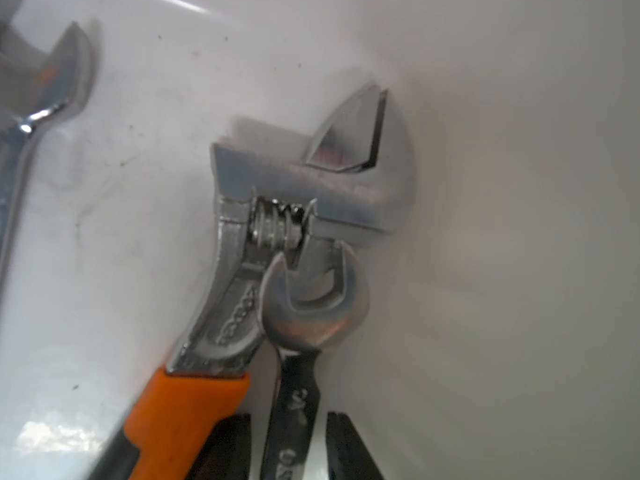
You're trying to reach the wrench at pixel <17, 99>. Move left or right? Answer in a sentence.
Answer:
In the photo, the wrench at pixel <17, 99> is found to the left of the gripper.
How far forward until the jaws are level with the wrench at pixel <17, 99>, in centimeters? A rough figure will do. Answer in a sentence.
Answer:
Along the gripper's pointing direction, the wrench at pixel <17, 99> lies ahead of the fingertips by 2 centimeters.
